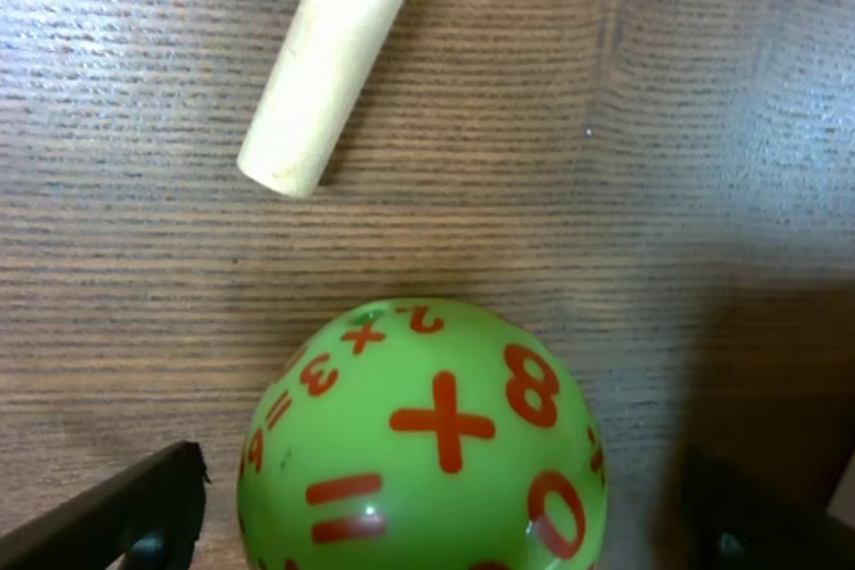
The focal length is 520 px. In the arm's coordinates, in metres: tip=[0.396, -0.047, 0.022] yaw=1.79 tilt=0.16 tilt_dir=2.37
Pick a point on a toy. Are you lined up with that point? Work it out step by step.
Toy: at (423, 464)
Where the gripper would land: (422, 367)
Gap right in the image ~ -0.005 m
Gap up in the image ~ 0.019 m (measured in the arm's xy plane; from this camera angle, the point appears below the landing spot)
Image right, in the arm's axes = (cos(yaw), sin(yaw)) = (cos(1.79), sin(1.79)) = (-0.217, 0.976)
Image up, in the arm's axes = (-sin(yaw), cos(yaw)) = (-0.976, -0.217)
Move = gap right * image right + gap up * image up = -0.005 * (-0.217, 0.976) + 0.019 * (-0.976, -0.217) = (-0.017, -0.009) m
New position = tip + move = (0.396, -0.047) + (-0.017, -0.009) = (0.379, -0.056) m
Distance to move = sqrt((-0.017)**2 + (-0.009)**2) = 0.019 m
Lined up (within 0.02 m)? 0.019 < 0.02, so yes
